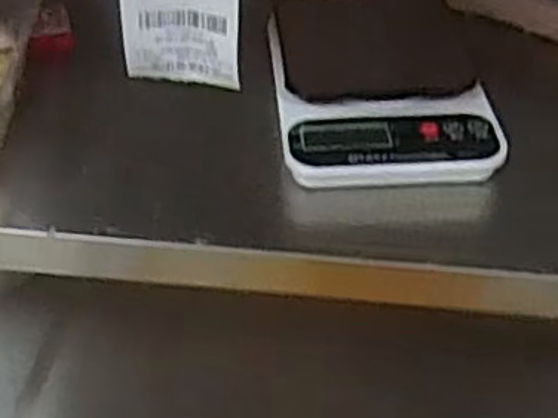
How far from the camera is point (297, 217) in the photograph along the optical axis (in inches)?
23.72

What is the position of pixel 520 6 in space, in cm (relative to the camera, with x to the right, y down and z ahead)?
(19.2, -16.2, 72.1)

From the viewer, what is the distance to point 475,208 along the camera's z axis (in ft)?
1.96

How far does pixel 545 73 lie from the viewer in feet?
2.33

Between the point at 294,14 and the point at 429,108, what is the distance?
14.9 cm

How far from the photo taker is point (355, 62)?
71.3 cm

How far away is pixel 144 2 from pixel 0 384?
83.0cm

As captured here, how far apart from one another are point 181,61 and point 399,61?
1.038ft

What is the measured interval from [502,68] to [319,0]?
0.15 meters

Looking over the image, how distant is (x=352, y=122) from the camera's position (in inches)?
23.67

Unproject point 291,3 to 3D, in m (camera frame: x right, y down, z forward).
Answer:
(0.010, -0.160, 0.693)

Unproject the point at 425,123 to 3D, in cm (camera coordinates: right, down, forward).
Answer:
(9.6, -5.6, 59.7)

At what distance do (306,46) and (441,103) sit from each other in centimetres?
13.8

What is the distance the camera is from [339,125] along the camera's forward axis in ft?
1.96

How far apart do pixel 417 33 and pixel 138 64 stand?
12.97 inches

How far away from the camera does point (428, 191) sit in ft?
1.95

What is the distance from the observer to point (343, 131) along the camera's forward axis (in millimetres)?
592

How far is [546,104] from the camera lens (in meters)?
0.70
